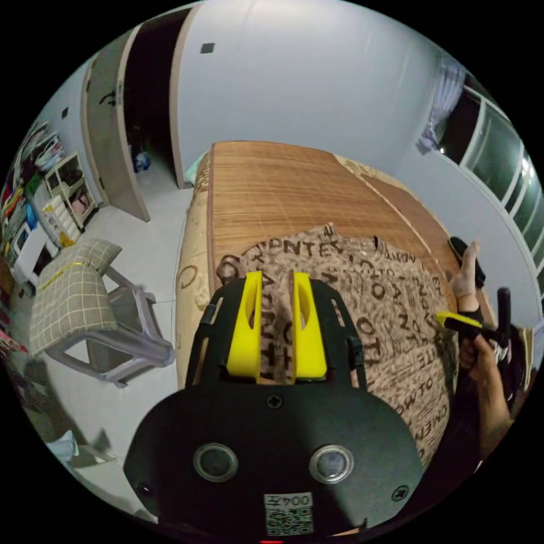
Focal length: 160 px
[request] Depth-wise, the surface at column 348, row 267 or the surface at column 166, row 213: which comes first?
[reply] The surface at column 348, row 267
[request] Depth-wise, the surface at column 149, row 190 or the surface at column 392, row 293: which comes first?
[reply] The surface at column 392, row 293
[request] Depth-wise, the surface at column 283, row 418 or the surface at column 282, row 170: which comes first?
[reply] The surface at column 283, row 418
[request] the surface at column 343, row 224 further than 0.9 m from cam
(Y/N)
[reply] N
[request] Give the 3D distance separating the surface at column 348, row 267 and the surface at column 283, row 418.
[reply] 0.353 m
